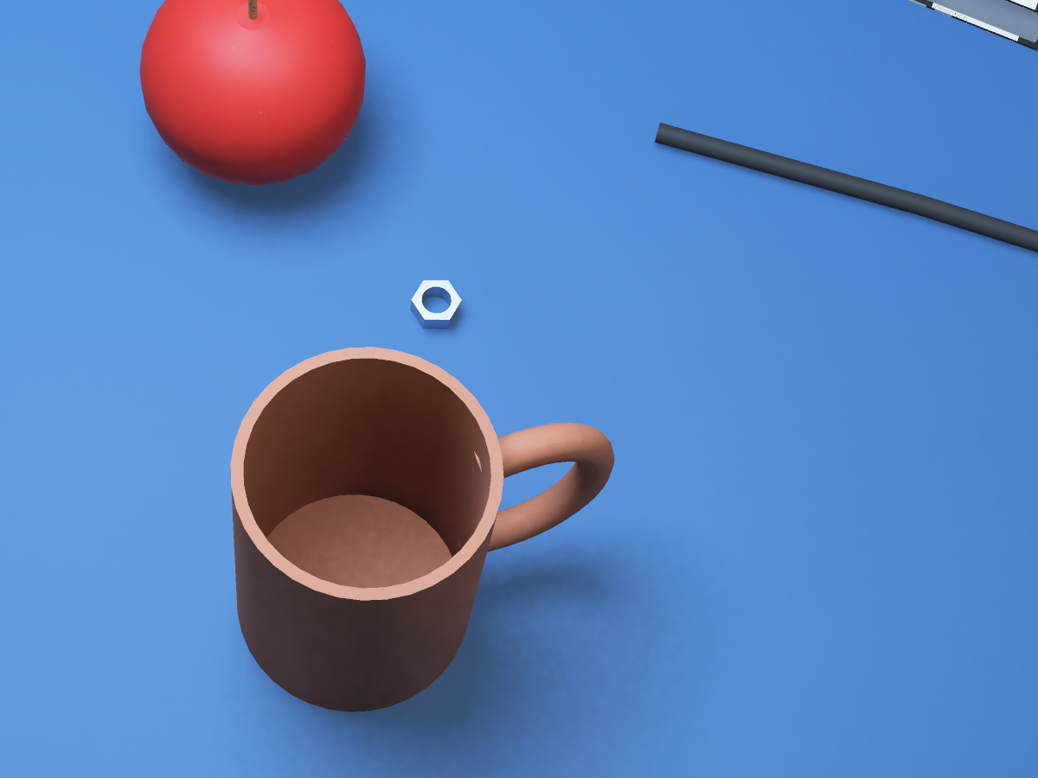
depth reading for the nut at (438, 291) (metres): 0.64
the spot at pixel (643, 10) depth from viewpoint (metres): 0.69
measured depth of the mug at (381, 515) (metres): 0.61
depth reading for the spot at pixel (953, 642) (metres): 0.62
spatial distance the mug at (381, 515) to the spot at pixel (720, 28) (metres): 0.20
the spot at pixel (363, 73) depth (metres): 0.63
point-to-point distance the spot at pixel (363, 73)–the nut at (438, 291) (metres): 0.07
